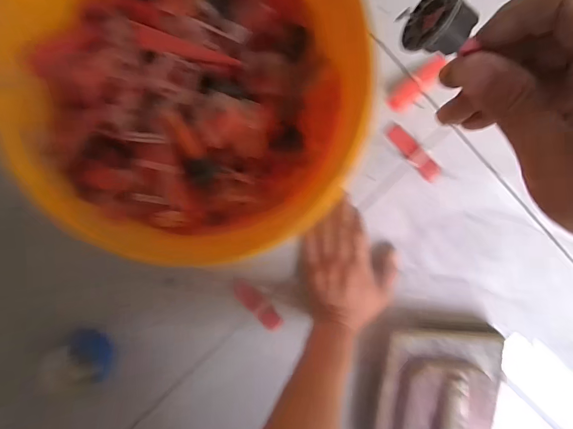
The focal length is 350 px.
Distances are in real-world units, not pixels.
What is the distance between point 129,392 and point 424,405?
16.10 inches

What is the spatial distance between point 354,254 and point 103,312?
2.476ft

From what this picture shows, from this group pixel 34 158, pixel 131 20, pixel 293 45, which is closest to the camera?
pixel 34 158

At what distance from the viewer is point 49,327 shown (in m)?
0.79

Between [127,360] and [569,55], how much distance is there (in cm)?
58.0

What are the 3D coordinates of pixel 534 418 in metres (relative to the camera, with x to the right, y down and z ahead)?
(1.254, 1.033, 1.790)

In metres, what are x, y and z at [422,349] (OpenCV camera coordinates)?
(0.171, 0.171, 0.447)

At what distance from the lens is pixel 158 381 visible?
524 millimetres

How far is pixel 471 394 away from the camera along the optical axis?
437mm

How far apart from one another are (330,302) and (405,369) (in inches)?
5.27

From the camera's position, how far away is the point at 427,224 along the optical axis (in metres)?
0.48

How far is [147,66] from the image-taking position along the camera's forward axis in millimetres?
274

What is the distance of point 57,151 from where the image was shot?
0.25 m

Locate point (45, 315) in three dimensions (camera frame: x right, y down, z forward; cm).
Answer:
(-53.0, 22.3, 77.8)

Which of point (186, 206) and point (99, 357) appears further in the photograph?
point (99, 357)

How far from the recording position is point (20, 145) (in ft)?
0.73

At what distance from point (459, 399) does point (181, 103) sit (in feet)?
1.50

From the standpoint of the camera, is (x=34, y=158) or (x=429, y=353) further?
(x=429, y=353)

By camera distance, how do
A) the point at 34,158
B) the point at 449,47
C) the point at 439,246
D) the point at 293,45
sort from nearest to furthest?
the point at 449,47 < the point at 34,158 < the point at 293,45 < the point at 439,246

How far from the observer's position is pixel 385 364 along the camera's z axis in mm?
459

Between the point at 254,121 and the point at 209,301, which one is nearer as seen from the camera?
the point at 254,121

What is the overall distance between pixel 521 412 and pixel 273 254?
2.10 meters

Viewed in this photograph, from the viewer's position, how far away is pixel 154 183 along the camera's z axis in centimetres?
26.6
